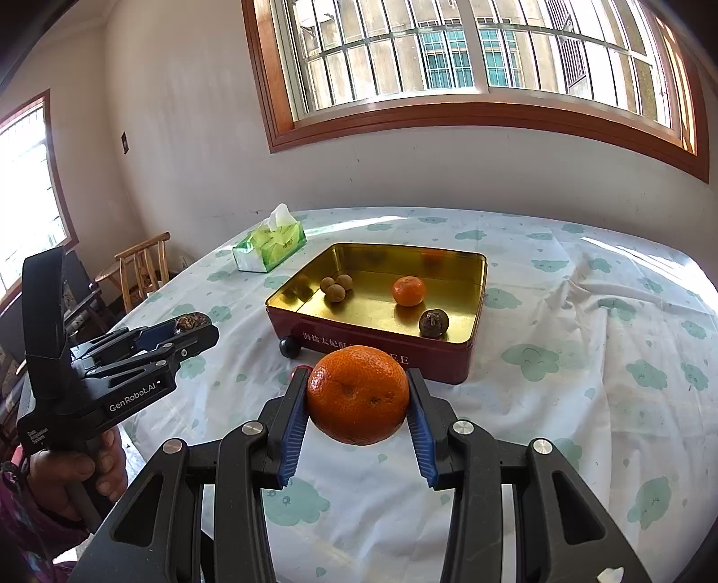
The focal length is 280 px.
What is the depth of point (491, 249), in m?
0.44
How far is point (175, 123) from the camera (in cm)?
105.9
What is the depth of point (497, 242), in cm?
46.2
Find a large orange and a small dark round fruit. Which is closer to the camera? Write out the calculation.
Large orange: at (357, 387), depth ≈ 9.7 cm
Small dark round fruit: at (435, 320), depth ≈ 28.8 cm
Depths: 9.7 < 28.8
Closer to the camera: large orange
